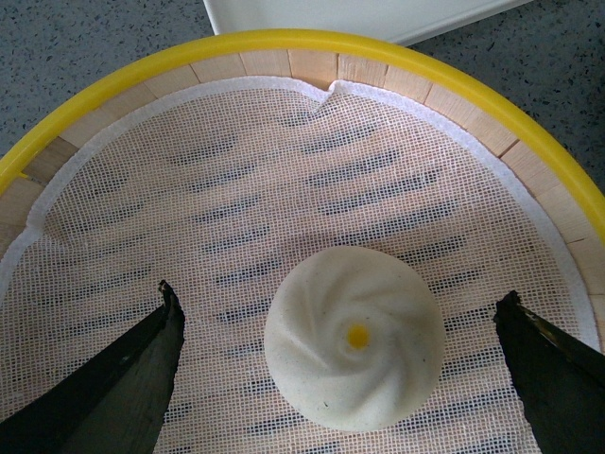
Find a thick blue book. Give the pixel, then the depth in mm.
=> Not in the image
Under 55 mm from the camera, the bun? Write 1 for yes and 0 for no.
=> 0
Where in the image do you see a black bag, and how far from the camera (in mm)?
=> Not found
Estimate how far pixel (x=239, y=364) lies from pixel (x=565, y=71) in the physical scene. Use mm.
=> Approx. 199 mm
